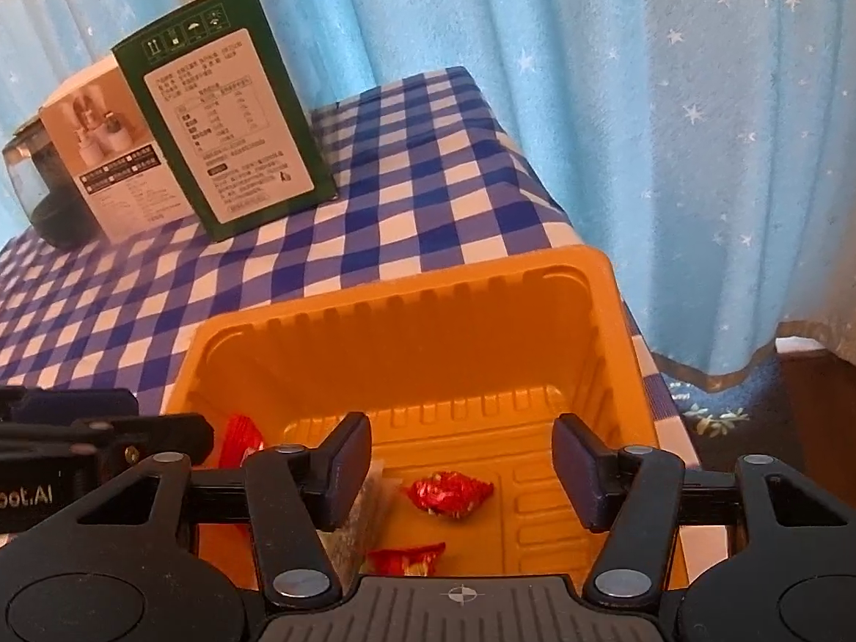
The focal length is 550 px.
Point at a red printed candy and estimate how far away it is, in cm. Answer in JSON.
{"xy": [448, 492], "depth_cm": 22.1}
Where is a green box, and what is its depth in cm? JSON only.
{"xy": [207, 78], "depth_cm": 36.9}
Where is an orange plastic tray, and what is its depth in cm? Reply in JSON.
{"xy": [461, 363], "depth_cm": 26.8}
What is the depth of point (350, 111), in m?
0.611
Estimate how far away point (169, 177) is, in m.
0.495
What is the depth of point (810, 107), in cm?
63.6
